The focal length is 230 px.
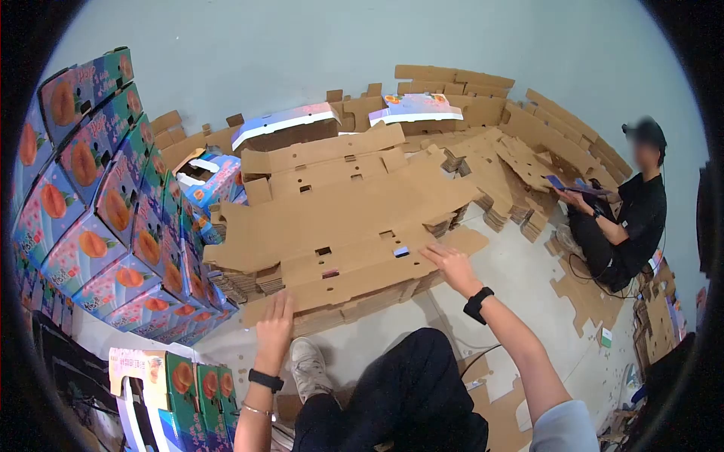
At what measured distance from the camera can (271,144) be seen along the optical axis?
1.04 m

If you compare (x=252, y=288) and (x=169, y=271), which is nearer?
(x=169, y=271)

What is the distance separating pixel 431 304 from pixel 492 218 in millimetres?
427

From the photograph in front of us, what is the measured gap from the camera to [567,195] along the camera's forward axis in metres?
0.72

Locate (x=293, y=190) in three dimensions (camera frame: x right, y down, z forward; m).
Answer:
(-0.225, -0.099, 0.725)

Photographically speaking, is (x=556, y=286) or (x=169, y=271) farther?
(x=556, y=286)

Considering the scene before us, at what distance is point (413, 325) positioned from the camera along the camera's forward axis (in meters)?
0.61

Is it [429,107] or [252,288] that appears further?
[429,107]

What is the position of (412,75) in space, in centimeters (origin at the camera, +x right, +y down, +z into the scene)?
(26.5, -78.6, 105.0)

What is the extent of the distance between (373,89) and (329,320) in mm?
1063

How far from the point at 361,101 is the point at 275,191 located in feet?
2.22

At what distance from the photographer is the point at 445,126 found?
1.29 metres

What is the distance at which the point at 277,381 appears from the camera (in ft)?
1.02

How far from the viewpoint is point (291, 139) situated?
3.512 ft

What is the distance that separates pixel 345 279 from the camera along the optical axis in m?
0.48

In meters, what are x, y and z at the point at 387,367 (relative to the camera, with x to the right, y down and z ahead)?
(0.061, 0.369, 0.497)

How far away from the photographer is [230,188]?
742 mm

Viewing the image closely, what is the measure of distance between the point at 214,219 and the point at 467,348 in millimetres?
870

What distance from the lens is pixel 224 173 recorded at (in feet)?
2.37

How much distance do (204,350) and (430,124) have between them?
4.901ft

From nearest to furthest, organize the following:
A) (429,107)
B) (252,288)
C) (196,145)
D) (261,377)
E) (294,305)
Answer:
(261,377) < (294,305) < (252,288) < (196,145) < (429,107)

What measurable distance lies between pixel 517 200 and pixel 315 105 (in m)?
1.01

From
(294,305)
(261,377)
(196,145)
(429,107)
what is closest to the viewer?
(261,377)
